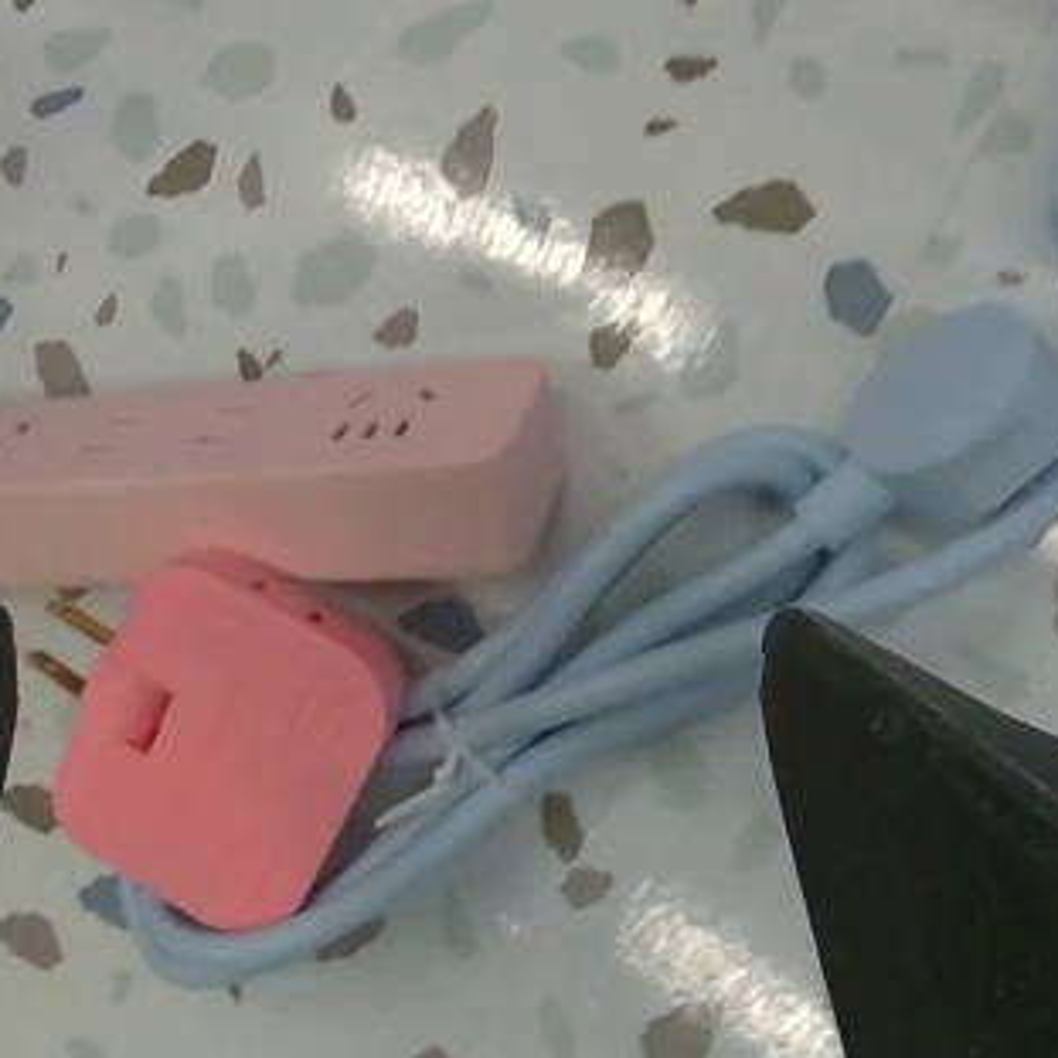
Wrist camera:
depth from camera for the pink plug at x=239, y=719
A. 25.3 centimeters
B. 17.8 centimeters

A

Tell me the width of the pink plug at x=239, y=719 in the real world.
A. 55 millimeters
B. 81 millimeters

A

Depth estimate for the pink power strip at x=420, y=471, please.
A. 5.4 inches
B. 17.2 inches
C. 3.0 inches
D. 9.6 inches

D

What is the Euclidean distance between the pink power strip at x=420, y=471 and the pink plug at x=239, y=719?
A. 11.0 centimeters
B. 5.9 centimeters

B

